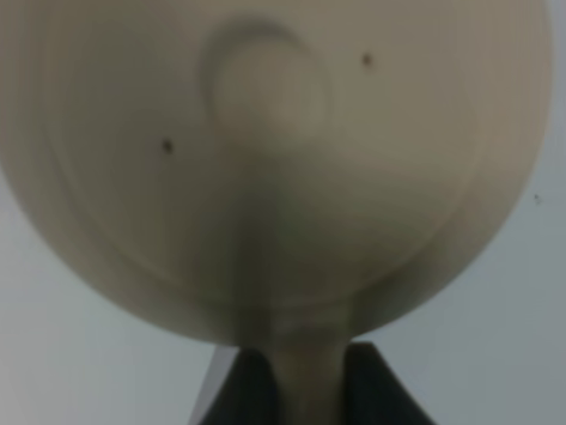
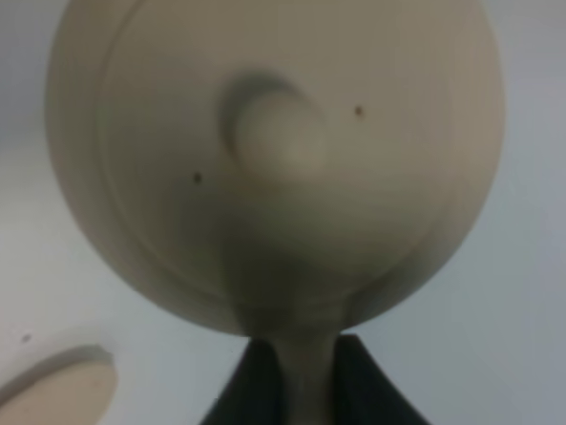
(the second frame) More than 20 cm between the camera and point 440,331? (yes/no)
Yes.
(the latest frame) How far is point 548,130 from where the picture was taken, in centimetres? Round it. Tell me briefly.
Maybe 37 cm.
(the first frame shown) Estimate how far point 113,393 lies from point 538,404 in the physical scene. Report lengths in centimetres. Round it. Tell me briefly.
roughly 19 cm
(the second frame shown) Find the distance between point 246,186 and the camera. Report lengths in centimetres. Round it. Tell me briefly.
Close to 16 cm.
